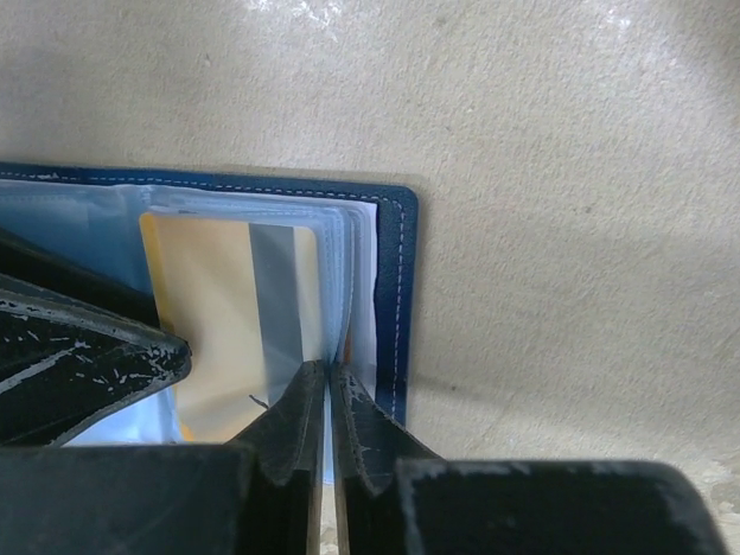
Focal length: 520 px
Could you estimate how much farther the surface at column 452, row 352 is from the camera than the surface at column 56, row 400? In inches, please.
Approximately 1.0 in
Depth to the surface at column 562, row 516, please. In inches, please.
Approximately 1.2 in
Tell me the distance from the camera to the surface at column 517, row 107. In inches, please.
Approximately 4.9 in
